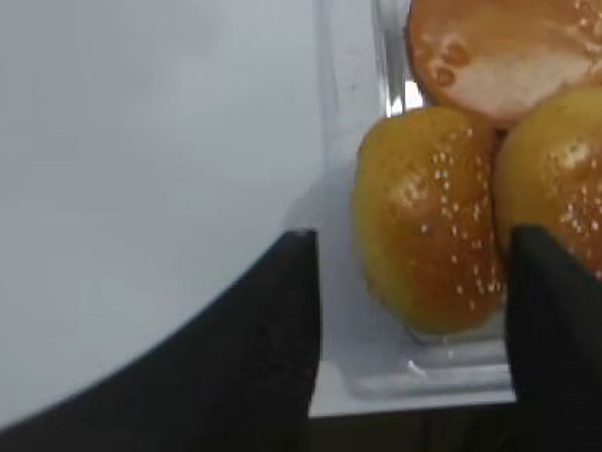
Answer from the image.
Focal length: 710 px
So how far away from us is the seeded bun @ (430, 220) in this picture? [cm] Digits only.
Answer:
25
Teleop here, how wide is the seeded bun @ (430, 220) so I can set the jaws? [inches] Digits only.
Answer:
2
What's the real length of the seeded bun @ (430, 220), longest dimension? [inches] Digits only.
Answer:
3
